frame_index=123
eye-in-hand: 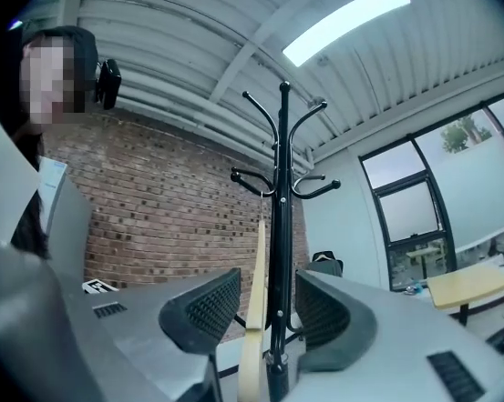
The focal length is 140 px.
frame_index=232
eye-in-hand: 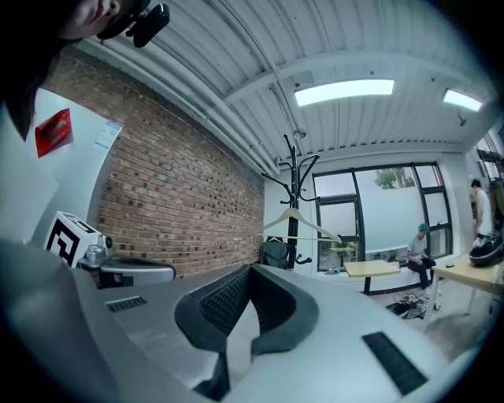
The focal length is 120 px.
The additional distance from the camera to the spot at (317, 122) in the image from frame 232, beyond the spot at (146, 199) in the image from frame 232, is 2.5 feet.
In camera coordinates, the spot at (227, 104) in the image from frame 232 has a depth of 4.0 feet.
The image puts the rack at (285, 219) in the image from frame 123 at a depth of 1.0 feet.
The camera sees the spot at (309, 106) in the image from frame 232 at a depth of 4.3 feet.
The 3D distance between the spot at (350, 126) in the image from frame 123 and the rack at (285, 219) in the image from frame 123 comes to 7.5 feet.
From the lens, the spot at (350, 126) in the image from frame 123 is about 5.3 feet away.
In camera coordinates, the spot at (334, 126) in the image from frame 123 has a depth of 5.4 feet.
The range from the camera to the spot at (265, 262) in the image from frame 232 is 7.0 feet.
